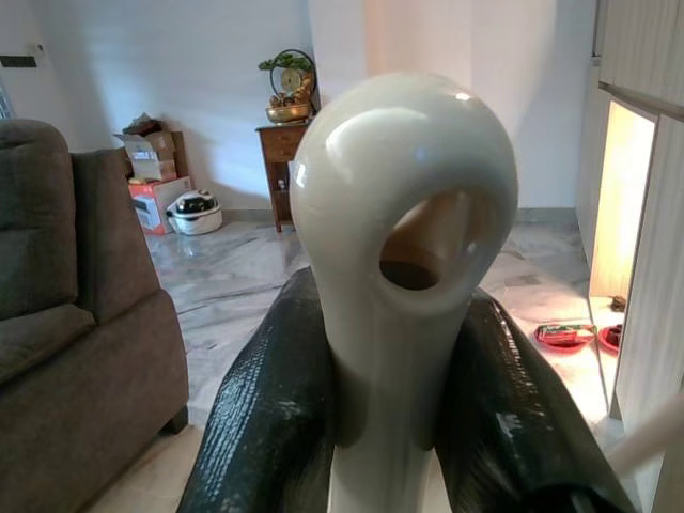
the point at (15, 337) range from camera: 32.3 inches
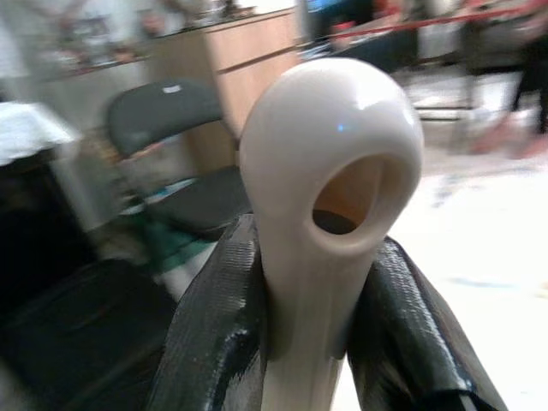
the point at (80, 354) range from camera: 32.7 inches
